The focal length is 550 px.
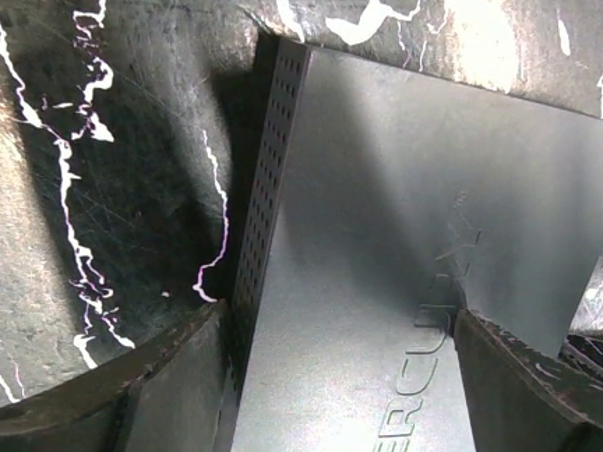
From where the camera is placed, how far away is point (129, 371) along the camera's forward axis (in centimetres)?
9.5

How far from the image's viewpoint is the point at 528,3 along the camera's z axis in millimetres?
144

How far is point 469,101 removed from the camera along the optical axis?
0.398 ft

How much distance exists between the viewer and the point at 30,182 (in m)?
0.13

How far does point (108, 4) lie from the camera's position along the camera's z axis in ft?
0.39

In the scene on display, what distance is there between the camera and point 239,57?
5.13 inches

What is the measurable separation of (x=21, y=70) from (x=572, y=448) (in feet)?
0.41

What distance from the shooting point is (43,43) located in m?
0.12

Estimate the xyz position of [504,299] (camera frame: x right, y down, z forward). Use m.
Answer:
(0.057, 0.020, 0.147)

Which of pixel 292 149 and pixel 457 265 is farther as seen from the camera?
pixel 457 265

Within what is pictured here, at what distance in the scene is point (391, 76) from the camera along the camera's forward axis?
0.12 metres

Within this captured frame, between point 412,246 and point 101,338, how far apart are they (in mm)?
85

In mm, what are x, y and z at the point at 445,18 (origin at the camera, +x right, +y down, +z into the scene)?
(37, -54, 139)

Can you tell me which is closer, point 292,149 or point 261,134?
point 292,149

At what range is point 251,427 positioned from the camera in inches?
5.44

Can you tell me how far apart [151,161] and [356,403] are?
8.2 centimetres

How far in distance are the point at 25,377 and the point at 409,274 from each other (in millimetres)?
103

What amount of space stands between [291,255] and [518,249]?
6.3 centimetres

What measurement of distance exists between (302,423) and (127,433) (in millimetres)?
73

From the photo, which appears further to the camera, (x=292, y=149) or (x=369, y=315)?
(x=369, y=315)

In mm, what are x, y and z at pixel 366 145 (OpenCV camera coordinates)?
(14, -17, 118)
